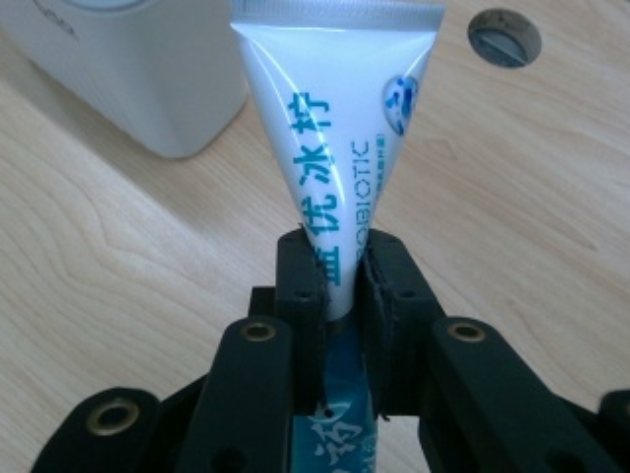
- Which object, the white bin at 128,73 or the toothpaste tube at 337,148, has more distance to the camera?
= white bin
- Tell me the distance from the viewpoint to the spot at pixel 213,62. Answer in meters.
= 0.197
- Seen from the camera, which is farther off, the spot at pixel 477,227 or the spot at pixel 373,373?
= spot at pixel 477,227
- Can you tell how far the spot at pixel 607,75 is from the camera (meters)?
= 0.284
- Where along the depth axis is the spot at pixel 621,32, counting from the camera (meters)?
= 0.297
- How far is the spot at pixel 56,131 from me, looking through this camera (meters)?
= 0.243
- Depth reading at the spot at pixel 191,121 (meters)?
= 0.214
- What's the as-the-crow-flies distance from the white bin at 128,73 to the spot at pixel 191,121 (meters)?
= 0.049
